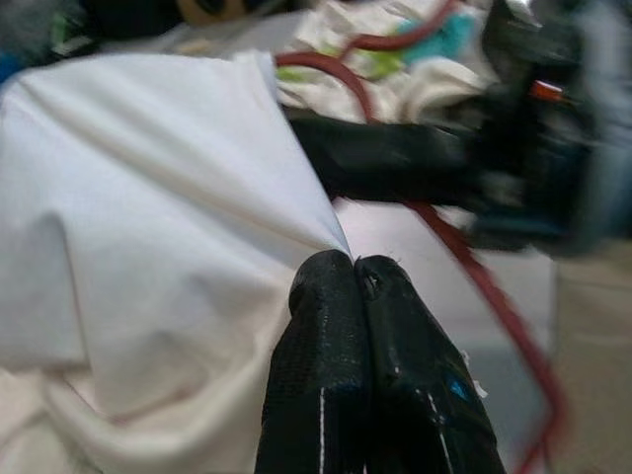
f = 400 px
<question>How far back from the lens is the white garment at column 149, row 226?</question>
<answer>The white garment at column 149, row 226 sits about 4.1 inches away.</answer>
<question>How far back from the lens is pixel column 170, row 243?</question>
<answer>Pixel column 170, row 243 sits about 4.0 inches away.</answer>
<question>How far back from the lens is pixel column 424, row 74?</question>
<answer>Pixel column 424, row 74 sits about 16.7 inches away.</answer>
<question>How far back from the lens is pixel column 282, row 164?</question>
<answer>Pixel column 282, row 164 sits about 4.4 inches away.</answer>
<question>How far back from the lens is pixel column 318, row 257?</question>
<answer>Pixel column 318, row 257 sits about 3.6 inches away.</answer>
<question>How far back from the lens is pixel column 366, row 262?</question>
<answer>Pixel column 366, row 262 sits about 3.5 inches away.</answer>
